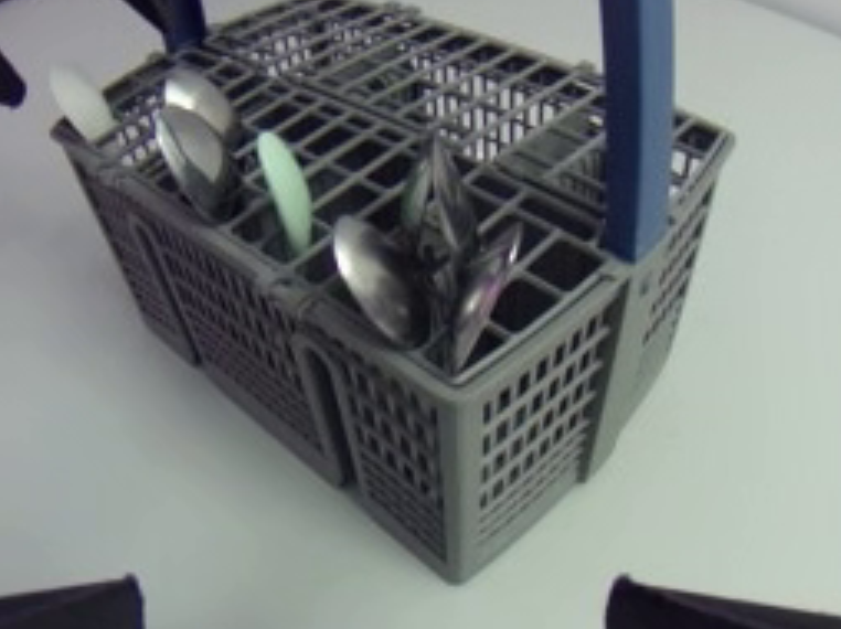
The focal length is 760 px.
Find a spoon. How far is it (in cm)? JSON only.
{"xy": [382, 276], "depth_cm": 16.9}
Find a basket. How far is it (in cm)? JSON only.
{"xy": [455, 448], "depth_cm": 19.2}
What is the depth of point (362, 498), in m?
0.28
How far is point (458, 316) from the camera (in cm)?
16.6
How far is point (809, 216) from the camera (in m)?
0.37
